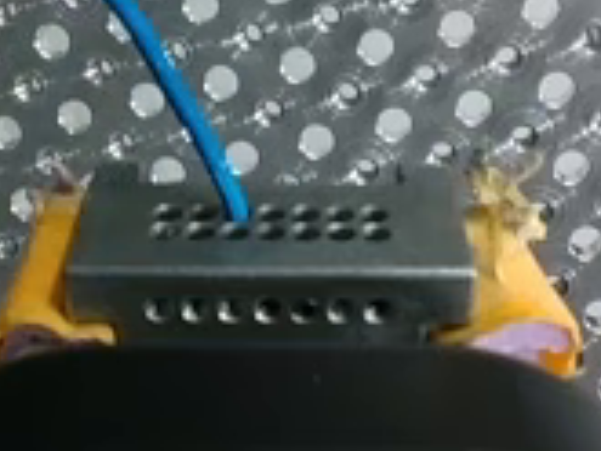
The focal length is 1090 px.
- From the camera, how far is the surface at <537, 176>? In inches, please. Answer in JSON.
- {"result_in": 10.9}
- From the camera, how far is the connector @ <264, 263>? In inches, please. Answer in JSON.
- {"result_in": 4.6}
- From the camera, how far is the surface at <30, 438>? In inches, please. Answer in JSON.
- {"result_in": 3.2}
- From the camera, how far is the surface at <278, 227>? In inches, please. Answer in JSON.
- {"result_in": 4.8}
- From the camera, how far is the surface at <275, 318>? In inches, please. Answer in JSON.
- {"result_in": 4.7}
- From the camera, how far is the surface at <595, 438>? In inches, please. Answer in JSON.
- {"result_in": 3.3}
